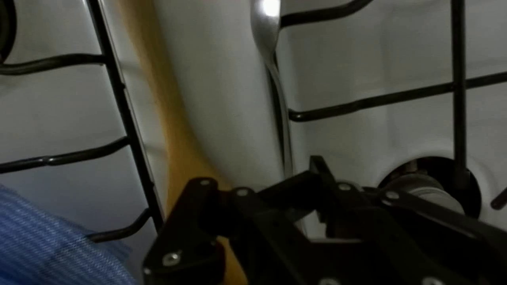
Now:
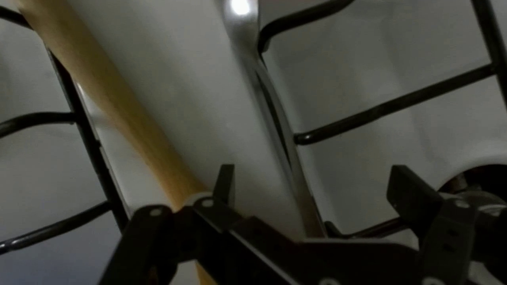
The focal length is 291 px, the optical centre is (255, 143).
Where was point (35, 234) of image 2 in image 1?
[70, 155]
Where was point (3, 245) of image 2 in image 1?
[41, 160]
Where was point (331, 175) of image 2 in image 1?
[311, 146]
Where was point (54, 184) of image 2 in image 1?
[75, 113]
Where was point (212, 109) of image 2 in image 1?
[225, 75]
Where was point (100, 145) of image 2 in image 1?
[125, 87]
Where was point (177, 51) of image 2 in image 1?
[203, 19]
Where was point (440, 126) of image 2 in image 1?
[407, 121]
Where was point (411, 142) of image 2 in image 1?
[381, 129]
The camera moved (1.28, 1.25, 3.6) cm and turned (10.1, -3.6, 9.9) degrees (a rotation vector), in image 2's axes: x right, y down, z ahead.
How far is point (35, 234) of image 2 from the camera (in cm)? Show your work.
Same point in image 1: (70, 155)
Lens distortion: small
Without the rotation = (70, 155) rotated by (-10.1, 3.6, -9.9) degrees = (98, 236)
Parallax in x = 98 - 35 = 63 px
Pixels from centre = 98 - 255 = -157 px
Depth = (focal length * move right - pixels from centre * move ahead) / parallax = (291 * 1.28 - (-157) * 3.6) / 63 = (372.48 - (-565.2)) / 63 = 937.68 / 63 = 14.9 cm
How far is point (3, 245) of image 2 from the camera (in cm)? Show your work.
Same point in image 1: (41, 160)
Lens distortion: small
Without the rotation = (41, 160) rotated by (-10.1, 3.6, -9.9) degrees = (71, 246)
Parallax in x = 71 - 3 = 68 px
Pixels from centre = 71 - 255 = -184 px
Depth = (focal length * move right - pixels from centre * move ahead) / parallax = (291 * 1.28 - (-184) * 3.6) / 68 = (372.48 - (-662.4)) / 68 = 1034.88 / 68 = 15.2 cm
